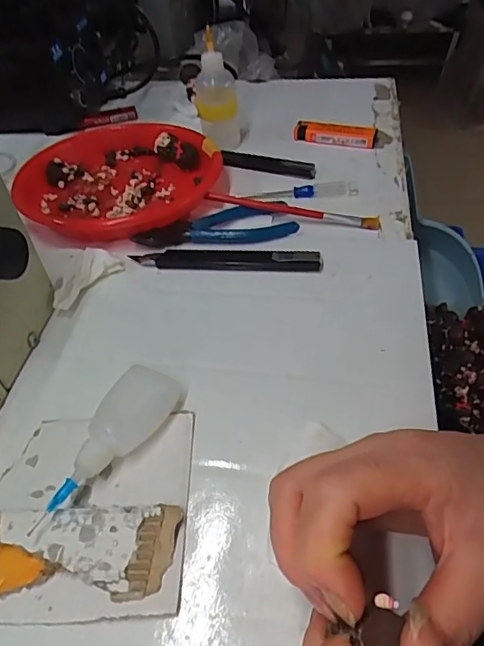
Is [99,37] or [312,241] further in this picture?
[99,37]

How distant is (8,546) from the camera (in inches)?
9.58

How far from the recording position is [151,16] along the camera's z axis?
62.7cm

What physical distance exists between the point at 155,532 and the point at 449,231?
0.668m

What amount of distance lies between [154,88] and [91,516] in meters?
0.529

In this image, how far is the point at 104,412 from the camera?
27.4 centimetres

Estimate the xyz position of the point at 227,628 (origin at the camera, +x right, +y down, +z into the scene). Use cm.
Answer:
(-0.6, 13.4, 22.2)

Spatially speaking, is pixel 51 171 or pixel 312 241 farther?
pixel 51 171

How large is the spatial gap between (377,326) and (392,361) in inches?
1.04

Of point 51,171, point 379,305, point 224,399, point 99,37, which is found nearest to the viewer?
point 224,399

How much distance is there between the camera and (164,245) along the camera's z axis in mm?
397

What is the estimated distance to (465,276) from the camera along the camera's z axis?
0.805 m

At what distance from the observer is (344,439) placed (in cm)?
27.2

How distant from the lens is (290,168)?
0.461 metres

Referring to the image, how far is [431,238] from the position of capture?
0.769 m

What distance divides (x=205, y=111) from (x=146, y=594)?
1.321 feet

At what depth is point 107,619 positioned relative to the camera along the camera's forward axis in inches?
8.84

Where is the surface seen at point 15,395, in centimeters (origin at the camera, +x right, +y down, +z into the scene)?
(-13.9, 4.5, 31.2)

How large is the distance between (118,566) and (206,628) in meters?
0.049

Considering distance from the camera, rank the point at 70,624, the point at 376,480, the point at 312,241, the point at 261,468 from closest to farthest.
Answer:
the point at 376,480, the point at 70,624, the point at 261,468, the point at 312,241

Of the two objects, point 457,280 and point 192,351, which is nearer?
point 192,351

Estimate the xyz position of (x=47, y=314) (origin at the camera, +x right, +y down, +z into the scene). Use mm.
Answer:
(-134, -6, 349)

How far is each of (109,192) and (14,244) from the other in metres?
0.180
